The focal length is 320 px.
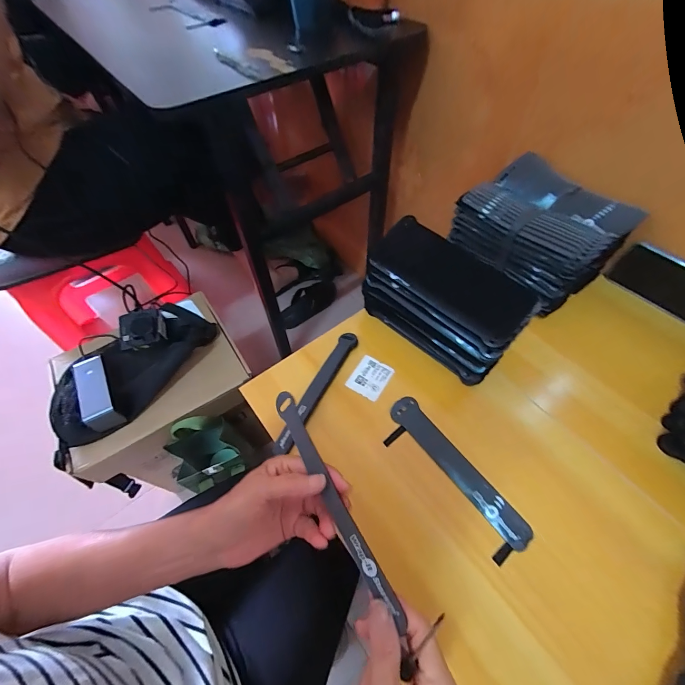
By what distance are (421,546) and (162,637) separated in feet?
0.92

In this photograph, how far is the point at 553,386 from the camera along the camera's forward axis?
44.8 centimetres

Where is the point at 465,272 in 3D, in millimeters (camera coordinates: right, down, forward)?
(154, -88, 404)

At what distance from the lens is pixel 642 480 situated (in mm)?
374

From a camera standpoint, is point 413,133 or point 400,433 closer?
point 400,433

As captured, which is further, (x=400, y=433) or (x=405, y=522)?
(x=400, y=433)

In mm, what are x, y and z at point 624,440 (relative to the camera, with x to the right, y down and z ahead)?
(350, 122, 400)

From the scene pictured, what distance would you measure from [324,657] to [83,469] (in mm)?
465

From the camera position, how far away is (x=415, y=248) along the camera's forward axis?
1.379 feet

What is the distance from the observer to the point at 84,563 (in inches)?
10.81

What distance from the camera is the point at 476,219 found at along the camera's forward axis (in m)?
0.51

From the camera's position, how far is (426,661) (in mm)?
210

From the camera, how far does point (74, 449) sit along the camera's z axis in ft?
1.76

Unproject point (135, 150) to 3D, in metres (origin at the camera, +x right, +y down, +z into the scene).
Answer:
(-0.501, -0.463, 0.779)

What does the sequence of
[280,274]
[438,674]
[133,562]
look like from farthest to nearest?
[280,274] > [133,562] > [438,674]

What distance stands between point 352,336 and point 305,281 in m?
0.83

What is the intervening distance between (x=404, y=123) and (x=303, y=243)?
2.315 feet

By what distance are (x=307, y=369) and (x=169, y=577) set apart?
29.0cm

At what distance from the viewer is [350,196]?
0.74 m

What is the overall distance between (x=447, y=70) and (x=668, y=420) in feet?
2.30

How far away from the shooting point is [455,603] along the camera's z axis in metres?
0.32

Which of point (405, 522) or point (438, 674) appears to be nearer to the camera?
point (438, 674)

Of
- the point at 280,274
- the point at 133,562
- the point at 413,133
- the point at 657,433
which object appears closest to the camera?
the point at 133,562
